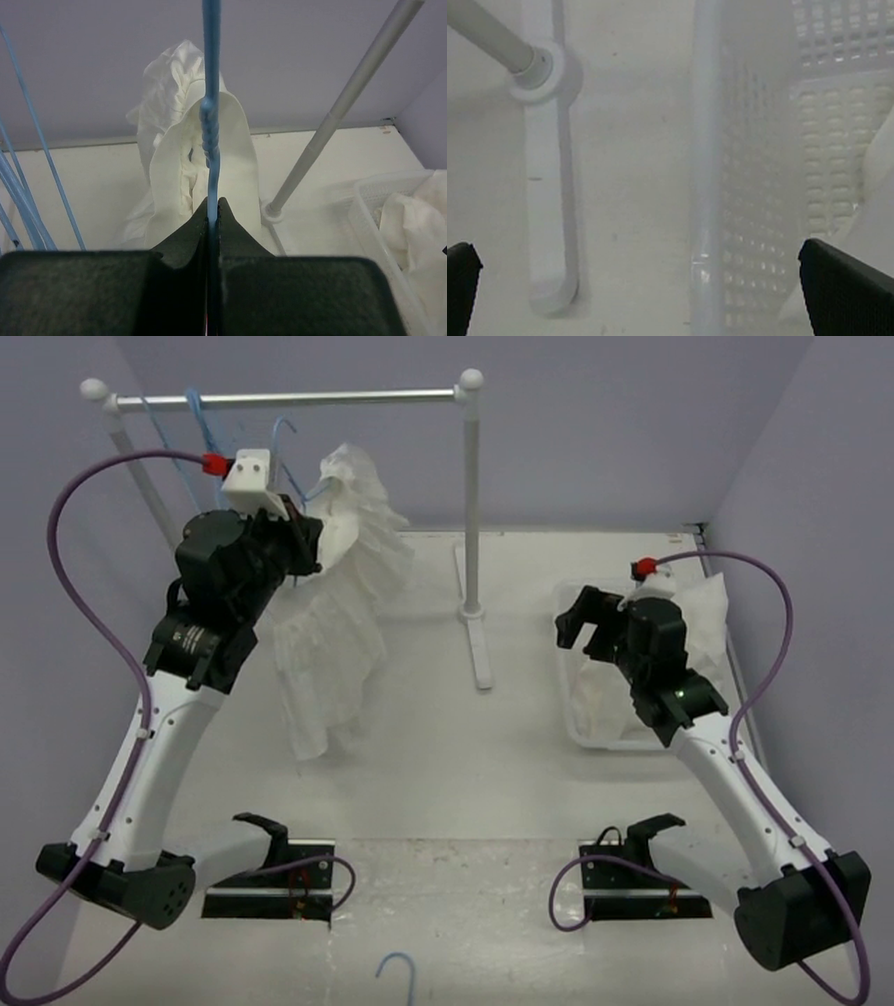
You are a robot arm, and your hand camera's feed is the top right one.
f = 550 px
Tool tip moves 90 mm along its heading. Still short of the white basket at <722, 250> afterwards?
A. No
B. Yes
A. No
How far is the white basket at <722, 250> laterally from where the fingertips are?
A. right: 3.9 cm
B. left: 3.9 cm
A. right: 3.9 cm
